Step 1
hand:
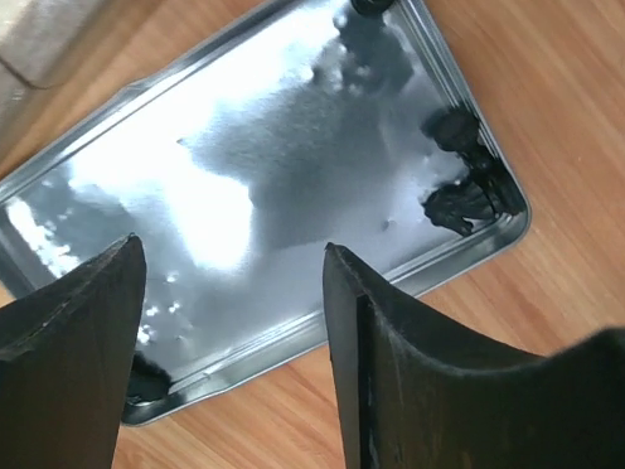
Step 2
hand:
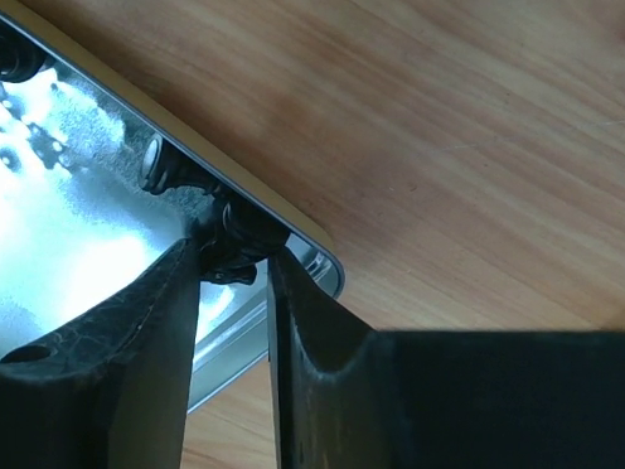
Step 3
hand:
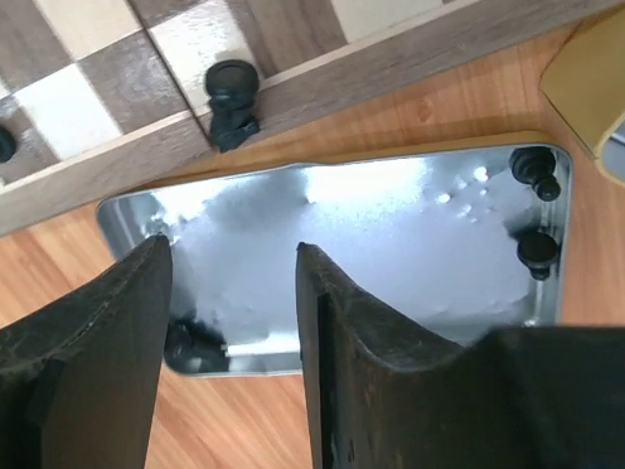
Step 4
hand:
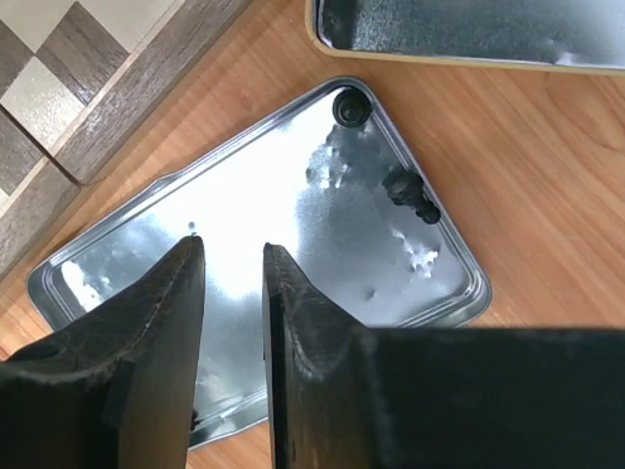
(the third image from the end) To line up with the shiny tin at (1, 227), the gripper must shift left.
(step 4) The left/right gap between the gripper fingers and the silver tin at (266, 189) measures one centimetre right.
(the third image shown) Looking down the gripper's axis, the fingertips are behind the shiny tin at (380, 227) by six centimetres.
